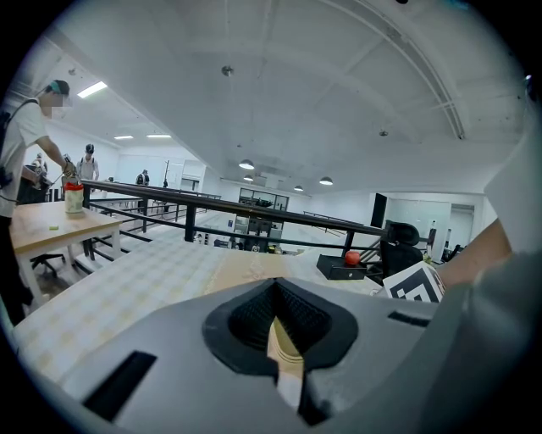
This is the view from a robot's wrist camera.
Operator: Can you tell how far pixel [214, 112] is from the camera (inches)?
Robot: Approximately 108.0 in.
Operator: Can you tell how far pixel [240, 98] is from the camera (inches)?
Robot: Approximately 94.7 in.
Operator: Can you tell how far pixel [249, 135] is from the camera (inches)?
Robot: Approximately 153.5 in.
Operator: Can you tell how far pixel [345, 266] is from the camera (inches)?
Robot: Approximately 22.5 in.
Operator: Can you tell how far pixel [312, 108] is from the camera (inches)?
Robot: Approximately 98.0 in.
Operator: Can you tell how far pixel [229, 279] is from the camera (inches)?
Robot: Approximately 17.1 in.
